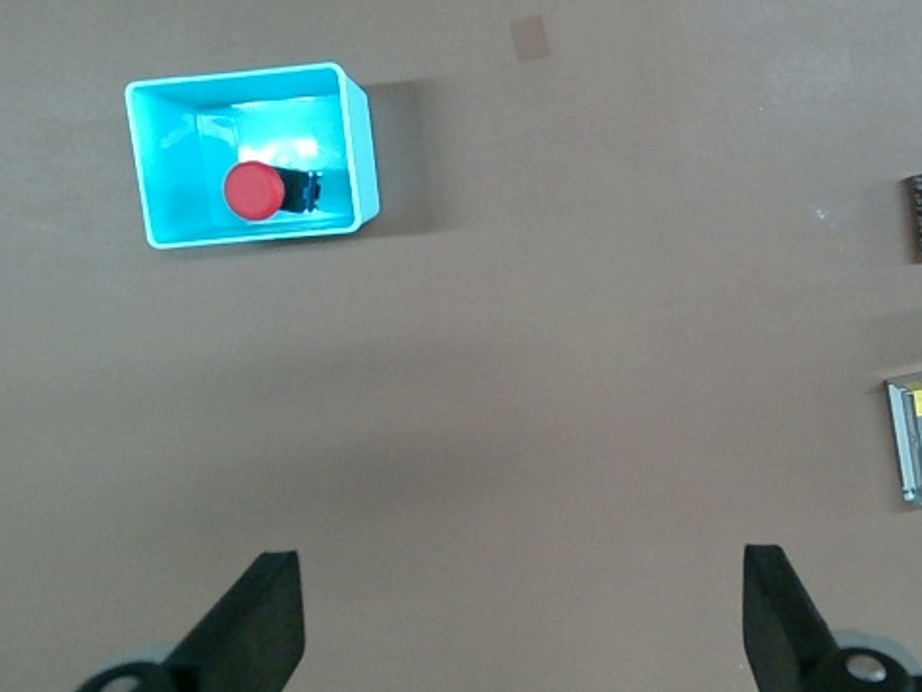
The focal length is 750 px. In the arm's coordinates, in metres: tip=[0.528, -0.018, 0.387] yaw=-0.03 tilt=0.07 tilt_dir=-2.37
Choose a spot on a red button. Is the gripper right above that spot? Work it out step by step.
Red button: at (252, 182)
Going straight down, the gripper lands at: (585, 294)
Gap right in the image ≈ -0.209 m
Gap up in the image ≈ 0.087 m
Image right, in the arm's axes = (cos(yaw), sin(yaw)) = (cos(-0.03), sin(-0.03)) = (1.000, -0.030)
Image up, in the arm's axes = (-sin(yaw), cos(yaw)) = (0.030, 1.000)
Move = gap right · image right + gap up · image up = -0.209 · (1.000, -0.030) + 0.087 · (0.030, 1.000) = (-0.206, 0.093) m
Goal = tip + move = (0.528, -0.018) + (-0.206, 0.093) = (0.322, 0.075) m
Length of the move = √((-0.206)² + 0.093²) = 0.226 m
Lined up (within 0.02 m)? 0.226 ≥ 0.02, so no
